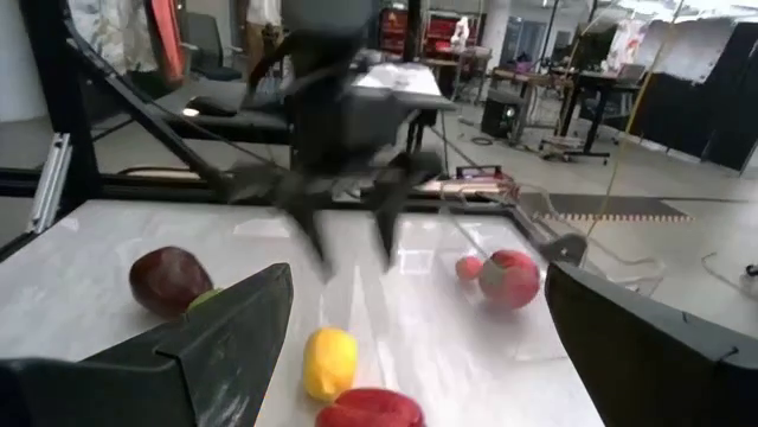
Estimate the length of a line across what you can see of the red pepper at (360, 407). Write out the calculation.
Actual span ≈ 6.9 cm
Endpoints: (327, 407), (419, 407)
Span in the image = 419 − 327 = 92 px
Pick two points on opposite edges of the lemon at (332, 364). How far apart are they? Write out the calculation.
Actual span ≈ 4.5 cm
Endpoints: (303, 362), (355, 367)
Span in the image = √((355 − 303)² + (367 − 362)²) = 52 px
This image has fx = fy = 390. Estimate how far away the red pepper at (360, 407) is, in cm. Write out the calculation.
Distance from the camera = focal length × actual span / span in the image = 390 × 6.9 / 92 = 29.2 cm
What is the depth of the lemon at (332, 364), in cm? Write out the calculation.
Distance from the camera = focal length × actual span / span in the image = 390 × 4.5 / 52 = 33.8 cm
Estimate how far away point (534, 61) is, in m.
4.54
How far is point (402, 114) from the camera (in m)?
0.29
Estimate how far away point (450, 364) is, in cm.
38.7
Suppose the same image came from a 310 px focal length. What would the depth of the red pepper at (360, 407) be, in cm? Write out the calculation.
Distance from the camera = focal length × actual span / span in the image = 310 × 6.9 / 92 = 23.2 cm
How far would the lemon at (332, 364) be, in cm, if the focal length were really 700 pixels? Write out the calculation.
Distance from the camera = focal length × actual span / span in the image = 700 × 4.5 / 52 = 60.6 cm
